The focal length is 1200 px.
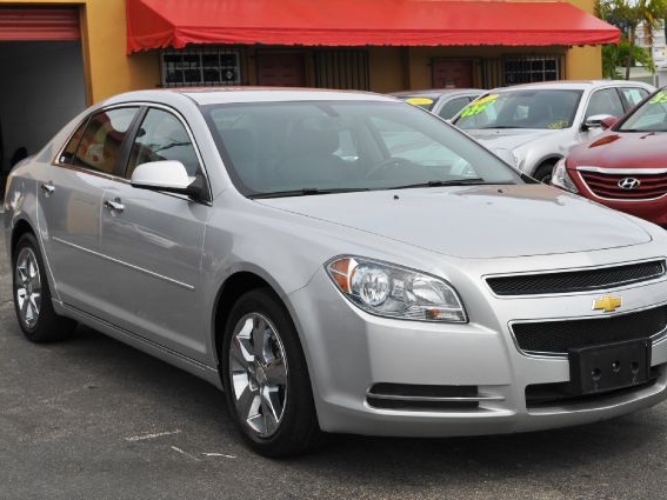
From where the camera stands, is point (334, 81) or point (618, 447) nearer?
point (618, 447)

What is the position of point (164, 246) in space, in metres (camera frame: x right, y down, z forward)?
(-0.77, -0.02, 5.45)

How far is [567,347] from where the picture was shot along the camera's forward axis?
431 cm

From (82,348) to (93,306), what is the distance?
886 millimetres

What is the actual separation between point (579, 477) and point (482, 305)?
0.82 m

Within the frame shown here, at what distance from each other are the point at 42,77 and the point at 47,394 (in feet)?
57.5

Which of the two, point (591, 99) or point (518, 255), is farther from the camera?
point (591, 99)

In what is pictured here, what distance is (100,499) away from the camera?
14.5 feet

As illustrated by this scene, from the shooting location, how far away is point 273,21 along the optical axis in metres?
19.7

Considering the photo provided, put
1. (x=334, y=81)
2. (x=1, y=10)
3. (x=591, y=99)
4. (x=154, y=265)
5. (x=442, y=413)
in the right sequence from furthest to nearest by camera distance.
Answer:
(x=334, y=81)
(x=1, y=10)
(x=591, y=99)
(x=154, y=265)
(x=442, y=413)

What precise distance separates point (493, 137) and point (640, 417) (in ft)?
25.8

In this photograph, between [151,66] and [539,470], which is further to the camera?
[151,66]

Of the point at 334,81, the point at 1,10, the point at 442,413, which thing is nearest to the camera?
the point at 442,413

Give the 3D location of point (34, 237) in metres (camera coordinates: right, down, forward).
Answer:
(-1.79, -0.08, 7.18)

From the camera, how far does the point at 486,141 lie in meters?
12.7

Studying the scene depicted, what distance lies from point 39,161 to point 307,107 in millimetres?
2214

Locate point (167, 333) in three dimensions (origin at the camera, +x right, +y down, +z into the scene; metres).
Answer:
(-0.76, 0.38, 5.51)

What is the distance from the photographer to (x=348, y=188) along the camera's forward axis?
5359mm

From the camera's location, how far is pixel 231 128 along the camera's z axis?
18.4 ft

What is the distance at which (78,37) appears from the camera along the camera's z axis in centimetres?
1989

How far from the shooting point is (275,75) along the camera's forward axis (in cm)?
2253

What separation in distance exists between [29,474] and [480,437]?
6.03 feet

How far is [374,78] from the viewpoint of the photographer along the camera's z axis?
77.3 ft
